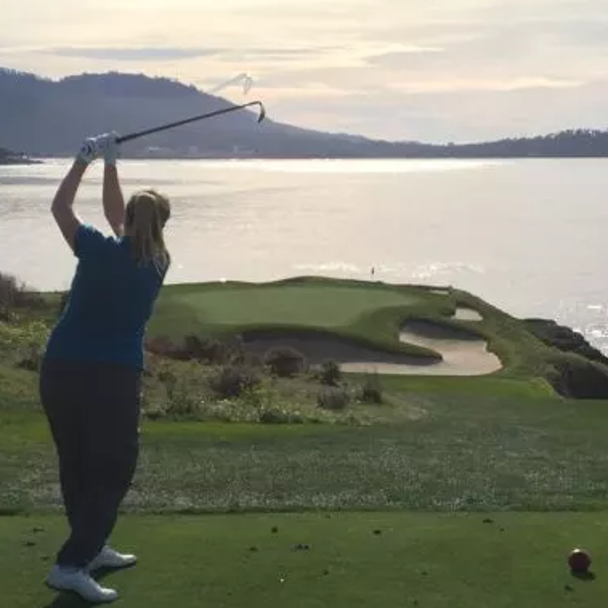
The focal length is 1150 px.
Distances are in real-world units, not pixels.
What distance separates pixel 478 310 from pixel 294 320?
1113cm

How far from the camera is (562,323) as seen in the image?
70.8 m

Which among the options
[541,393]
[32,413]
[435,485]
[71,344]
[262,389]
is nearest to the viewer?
[71,344]

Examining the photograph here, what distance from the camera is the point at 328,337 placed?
3645 centimetres

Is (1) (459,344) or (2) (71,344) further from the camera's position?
(1) (459,344)

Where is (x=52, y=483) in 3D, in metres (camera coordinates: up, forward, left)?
(-1.77, 11.31, 2.48)

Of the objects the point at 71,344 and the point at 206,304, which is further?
the point at 206,304

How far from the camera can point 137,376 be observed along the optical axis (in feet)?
21.9

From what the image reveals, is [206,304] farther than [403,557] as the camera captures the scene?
Yes

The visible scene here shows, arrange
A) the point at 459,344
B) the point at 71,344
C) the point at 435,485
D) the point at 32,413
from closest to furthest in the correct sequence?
the point at 71,344 < the point at 435,485 < the point at 32,413 < the point at 459,344

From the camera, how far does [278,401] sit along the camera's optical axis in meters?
22.6

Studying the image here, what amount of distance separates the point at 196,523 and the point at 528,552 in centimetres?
249

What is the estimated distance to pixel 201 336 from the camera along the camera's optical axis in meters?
34.7

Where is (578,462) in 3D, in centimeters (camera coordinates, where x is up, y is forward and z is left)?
(-203, 1463, -350)

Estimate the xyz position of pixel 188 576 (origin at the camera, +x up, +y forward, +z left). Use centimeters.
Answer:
(-170, 712, 72)

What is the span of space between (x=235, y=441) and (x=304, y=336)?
21.2 meters

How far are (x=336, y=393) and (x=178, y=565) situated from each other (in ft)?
54.0

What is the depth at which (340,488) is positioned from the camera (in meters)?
11.7

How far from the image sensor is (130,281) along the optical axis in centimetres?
644

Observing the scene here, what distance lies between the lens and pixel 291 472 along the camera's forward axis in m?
12.6

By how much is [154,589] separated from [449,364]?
29417 mm

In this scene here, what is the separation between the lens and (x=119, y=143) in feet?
23.0

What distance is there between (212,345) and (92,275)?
24.2 meters
